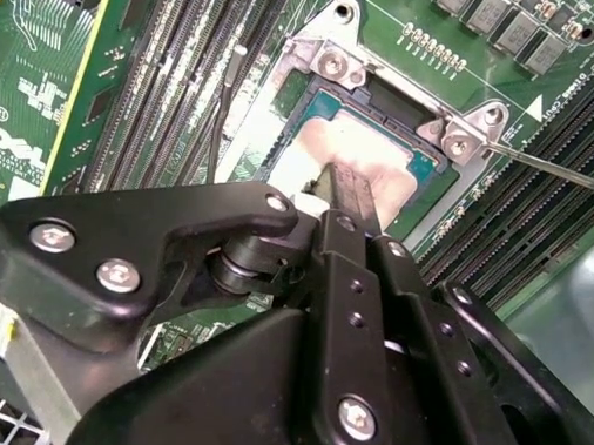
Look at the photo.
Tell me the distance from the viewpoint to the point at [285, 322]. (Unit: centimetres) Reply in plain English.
8.3 centimeters from the camera.
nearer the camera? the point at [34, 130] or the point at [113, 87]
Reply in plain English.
The point at [113, 87], I think.
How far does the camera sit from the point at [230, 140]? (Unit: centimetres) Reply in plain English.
About 15.7 centimeters from the camera.
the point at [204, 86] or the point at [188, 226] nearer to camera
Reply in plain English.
The point at [188, 226] is in front.
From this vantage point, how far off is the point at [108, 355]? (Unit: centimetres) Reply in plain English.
About 7.1 centimeters from the camera.
